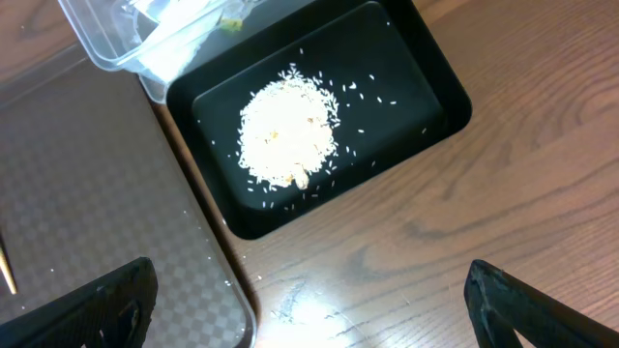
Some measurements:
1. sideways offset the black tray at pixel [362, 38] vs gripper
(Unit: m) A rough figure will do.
To line the gripper up with the black tray at pixel [362, 38], it needs to move 0.06 m to the right.
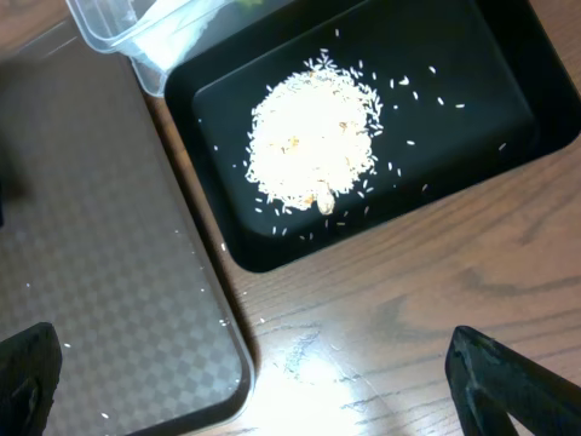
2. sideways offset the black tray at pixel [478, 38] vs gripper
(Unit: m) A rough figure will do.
To line the gripper up with the black tray at pixel [478, 38], it needs to move 0.18 m to the right.
